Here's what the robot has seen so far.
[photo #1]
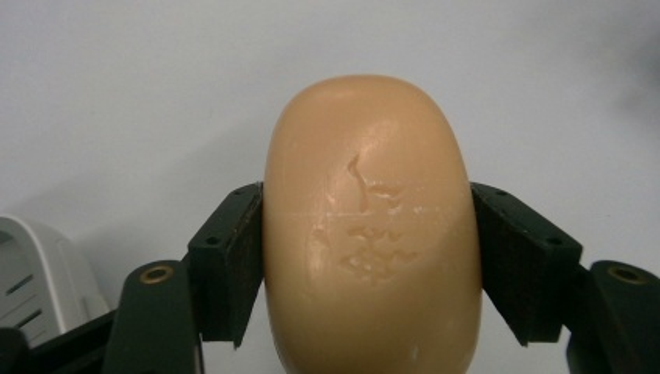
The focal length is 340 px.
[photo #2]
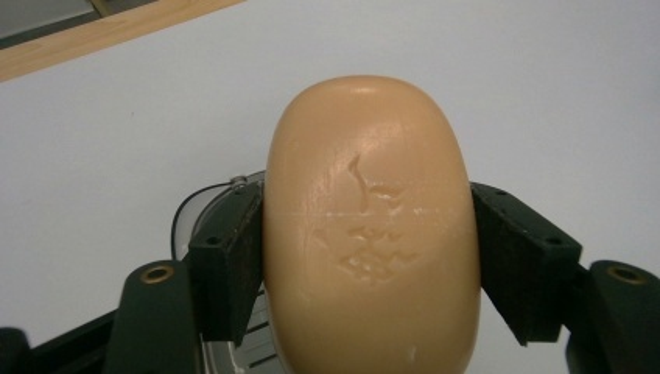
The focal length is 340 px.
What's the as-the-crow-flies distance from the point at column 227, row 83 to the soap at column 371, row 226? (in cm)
25.7

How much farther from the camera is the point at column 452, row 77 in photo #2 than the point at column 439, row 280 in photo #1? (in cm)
21.6

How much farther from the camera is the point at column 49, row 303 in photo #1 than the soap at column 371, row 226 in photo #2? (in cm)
5.2

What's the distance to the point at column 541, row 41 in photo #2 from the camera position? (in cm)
31.1

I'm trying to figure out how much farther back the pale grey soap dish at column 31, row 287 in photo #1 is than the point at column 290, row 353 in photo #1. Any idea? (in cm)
6.4

